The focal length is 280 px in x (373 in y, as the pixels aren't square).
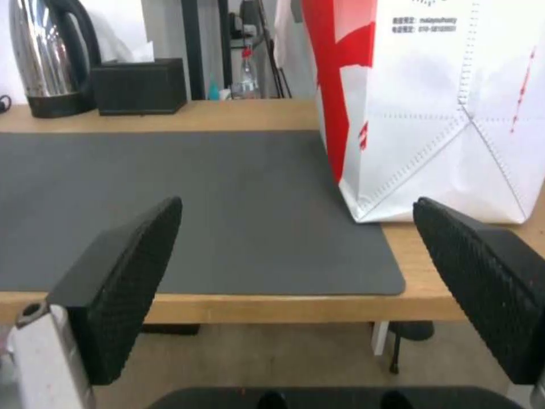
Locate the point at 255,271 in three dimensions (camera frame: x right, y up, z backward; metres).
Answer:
(-0.017, -0.046, -0.255)

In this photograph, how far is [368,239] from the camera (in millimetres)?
288

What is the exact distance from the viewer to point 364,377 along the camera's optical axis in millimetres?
1149

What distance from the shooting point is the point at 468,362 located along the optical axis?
3.964 ft

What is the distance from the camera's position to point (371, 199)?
29.7cm

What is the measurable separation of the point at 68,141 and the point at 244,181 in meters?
0.419

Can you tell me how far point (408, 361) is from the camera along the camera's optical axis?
120.2cm

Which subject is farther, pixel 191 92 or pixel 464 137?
pixel 191 92

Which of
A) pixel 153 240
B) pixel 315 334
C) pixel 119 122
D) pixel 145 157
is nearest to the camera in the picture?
pixel 153 240

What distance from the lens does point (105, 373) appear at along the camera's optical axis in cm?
7.2

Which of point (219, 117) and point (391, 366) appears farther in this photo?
point (391, 366)

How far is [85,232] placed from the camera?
31.1 centimetres

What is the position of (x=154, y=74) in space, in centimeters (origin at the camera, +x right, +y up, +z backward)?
(-29.6, 24.5, -68.8)

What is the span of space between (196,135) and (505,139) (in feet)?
1.647

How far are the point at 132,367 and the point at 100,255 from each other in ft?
4.278

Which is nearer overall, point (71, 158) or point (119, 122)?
point (71, 158)

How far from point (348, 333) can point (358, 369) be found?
14.6 cm

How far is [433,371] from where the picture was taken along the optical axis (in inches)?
46.30

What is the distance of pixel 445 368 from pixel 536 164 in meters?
1.173

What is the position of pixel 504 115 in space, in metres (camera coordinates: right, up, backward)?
(0.223, 0.064, -0.262)

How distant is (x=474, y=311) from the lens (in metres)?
0.087

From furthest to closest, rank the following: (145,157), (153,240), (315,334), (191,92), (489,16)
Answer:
1. (315,334)
2. (191,92)
3. (145,157)
4. (489,16)
5. (153,240)

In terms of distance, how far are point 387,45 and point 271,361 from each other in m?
1.130
